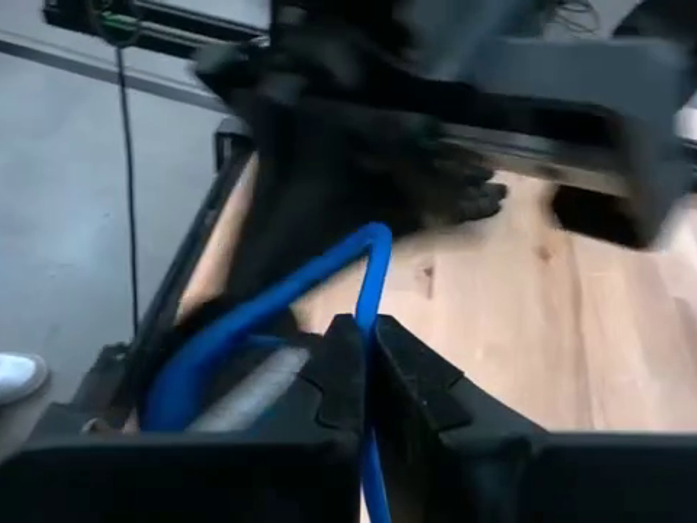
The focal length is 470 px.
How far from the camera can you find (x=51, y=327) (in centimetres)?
107.5

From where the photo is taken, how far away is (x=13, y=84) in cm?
155.4

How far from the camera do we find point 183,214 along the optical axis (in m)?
1.35

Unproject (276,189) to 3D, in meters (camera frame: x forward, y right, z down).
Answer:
(0.152, -0.024, -0.023)

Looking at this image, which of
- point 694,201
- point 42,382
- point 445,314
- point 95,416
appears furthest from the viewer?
point 42,382

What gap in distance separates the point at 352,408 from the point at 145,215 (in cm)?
139.6

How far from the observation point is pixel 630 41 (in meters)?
0.09

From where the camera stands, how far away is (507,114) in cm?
11.8

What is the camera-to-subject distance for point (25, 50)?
1677 millimetres

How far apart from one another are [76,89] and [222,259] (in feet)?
5.30

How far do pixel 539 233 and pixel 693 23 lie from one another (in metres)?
0.21

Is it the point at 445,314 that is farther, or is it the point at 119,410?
the point at 445,314

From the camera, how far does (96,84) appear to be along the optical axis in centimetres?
162.3

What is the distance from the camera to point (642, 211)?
0.11 meters

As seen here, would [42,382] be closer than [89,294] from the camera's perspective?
Yes

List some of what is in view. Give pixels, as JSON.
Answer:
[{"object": "cords", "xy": [280, 297]}]

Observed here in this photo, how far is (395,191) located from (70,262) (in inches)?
50.32

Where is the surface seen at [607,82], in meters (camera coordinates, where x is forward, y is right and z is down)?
(0.087, 0.047, -0.033)
